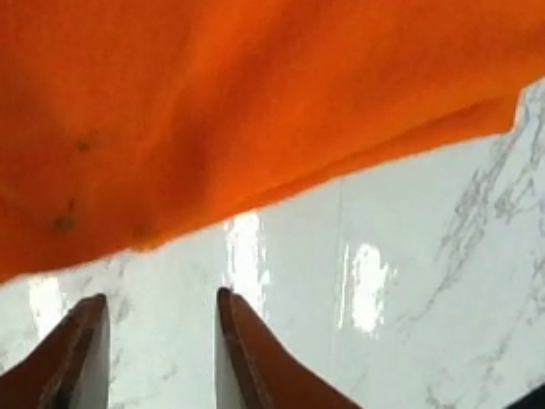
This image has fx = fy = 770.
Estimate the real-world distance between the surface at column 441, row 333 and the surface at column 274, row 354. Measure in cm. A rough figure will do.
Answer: 22cm
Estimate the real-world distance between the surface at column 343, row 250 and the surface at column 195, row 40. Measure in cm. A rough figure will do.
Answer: 12cm
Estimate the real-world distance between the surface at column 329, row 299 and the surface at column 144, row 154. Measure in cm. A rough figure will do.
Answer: 12cm
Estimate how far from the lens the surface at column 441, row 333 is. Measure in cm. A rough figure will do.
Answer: 32cm
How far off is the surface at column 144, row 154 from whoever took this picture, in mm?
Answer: 150mm
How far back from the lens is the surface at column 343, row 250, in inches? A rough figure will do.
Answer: 10in
